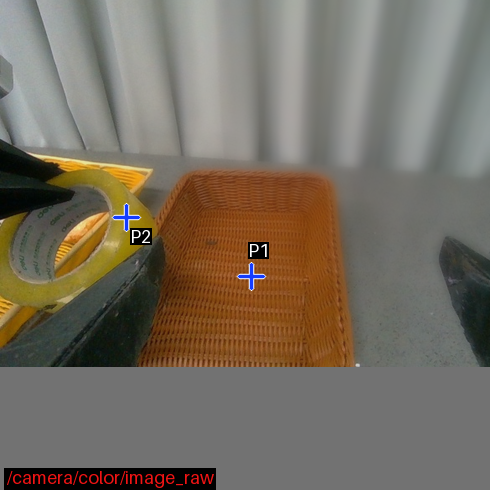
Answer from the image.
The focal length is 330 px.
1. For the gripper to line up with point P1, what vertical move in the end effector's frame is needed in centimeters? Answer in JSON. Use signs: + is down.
{"down_cm": 26.6}
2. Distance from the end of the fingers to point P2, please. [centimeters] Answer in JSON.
{"estimate_cm": 17.7}
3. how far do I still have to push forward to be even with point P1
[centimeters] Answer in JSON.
{"estimate_cm": 22.9}
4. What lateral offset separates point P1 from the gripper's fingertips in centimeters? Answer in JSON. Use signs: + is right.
{"right_cm": -3.0}
